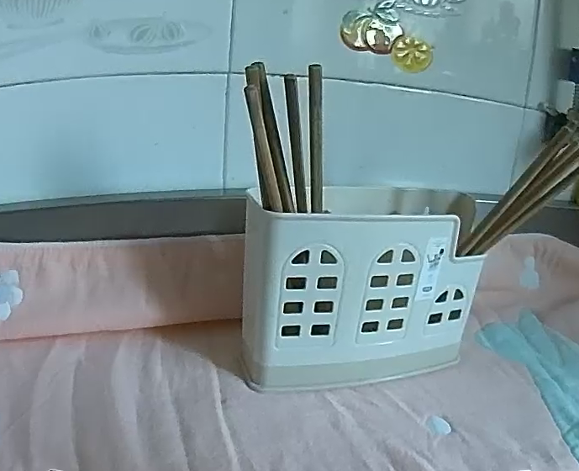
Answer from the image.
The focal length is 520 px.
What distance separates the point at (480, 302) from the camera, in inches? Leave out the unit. 21.5
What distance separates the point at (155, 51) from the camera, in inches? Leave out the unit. 16.4
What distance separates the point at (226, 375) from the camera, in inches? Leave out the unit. 15.4
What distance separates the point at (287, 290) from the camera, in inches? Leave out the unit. 14.0
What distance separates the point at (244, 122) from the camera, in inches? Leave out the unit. 18.2
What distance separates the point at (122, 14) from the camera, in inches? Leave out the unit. 15.6
